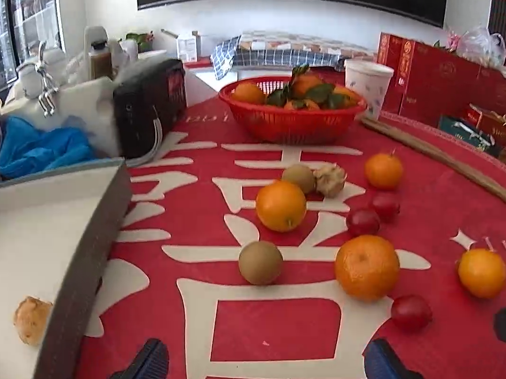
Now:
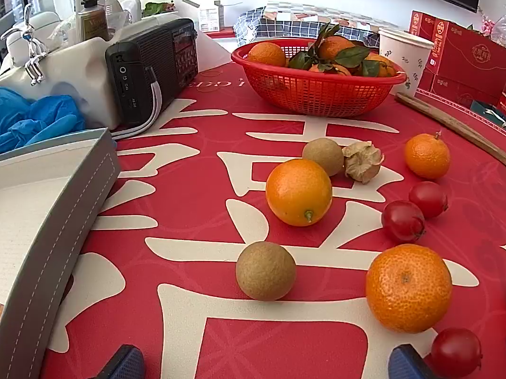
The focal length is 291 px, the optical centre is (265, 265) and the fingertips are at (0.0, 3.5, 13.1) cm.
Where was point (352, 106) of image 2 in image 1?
[321, 134]
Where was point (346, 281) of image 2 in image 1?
[321, 269]
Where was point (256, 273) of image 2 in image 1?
[253, 265]
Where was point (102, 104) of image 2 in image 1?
[108, 137]
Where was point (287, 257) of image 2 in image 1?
[276, 252]
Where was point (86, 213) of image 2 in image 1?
[112, 228]
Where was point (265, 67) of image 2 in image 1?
[248, 106]
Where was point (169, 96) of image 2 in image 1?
[166, 130]
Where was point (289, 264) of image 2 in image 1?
[278, 258]
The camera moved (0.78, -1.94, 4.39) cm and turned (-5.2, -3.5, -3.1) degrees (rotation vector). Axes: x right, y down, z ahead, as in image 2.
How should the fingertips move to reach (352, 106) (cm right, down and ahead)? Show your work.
Same point in image 1: (321, 134)
Lens distortion: too large to triangulate
Depth: about 21.7 cm
Right of the camera: about 7.6 cm
Down from the camera: about -13.9 cm
From the fingertips = (right, down, depth) - fingertips = (7.6, -13.9, 21.7) - (0.0, 3.5, 13.1) = (7.6, -17.4, 8.6) cm
Would the fingertips close on that exact spot? no
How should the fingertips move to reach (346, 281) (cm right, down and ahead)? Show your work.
Same point in image 1: (321, 269)
Lens distortion: small
With the camera's turn undone = (321, 269) rotated by (5.2, 3.5, 3.1) degrees = (340, 246)
Shift in y = 246 - 281 = -35 px
Pixels from centre = 246 - 265 = -19 px
Depth = (focal length * move down - pixels from centre * move ahead) / shift = (291 * (-1.94) - (-19) * 4.39) / (-35) = (-564.54 - (-83.41)) / (-35) = -481.13 / (-35) = 13.7 cm
Right of the camera = (x - centre x) * depth / focal length = (346 - 265) * 13.7 / 291 = 3.8 cm
Down from the camera = (y - centre y) * depth / focal length = (281 - 265) * 13.7 / 291 = 0.8 cm
From the fingertips = (right, down, depth) - fingertips = (3.8, 0.8, 13.7) - (0.0, 3.5, 13.1) = (3.8, -2.7, 0.6) cm
Would the fingertips close on that exact spot? no
